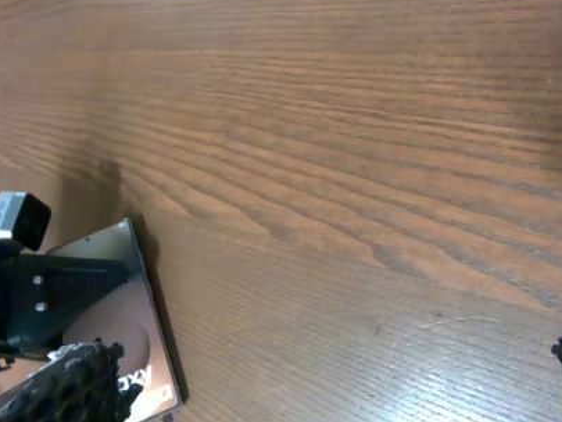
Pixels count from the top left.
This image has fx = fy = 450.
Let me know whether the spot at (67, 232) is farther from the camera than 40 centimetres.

yes

